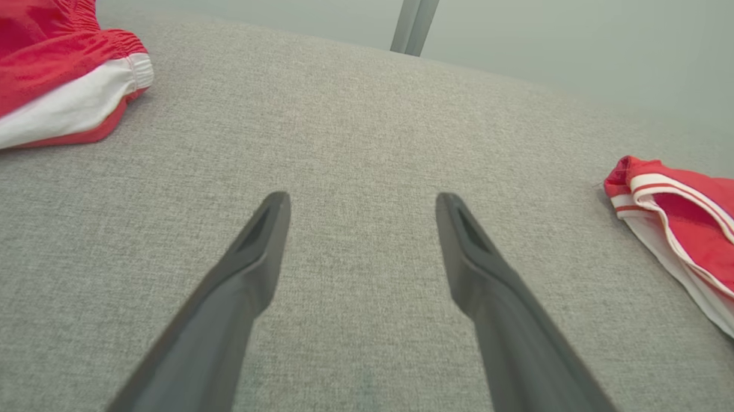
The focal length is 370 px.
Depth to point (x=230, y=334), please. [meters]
0.071 m

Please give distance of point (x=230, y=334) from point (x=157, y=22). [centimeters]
34.3 cm

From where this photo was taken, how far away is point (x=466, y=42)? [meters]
0.730 m

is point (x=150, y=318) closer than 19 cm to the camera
yes

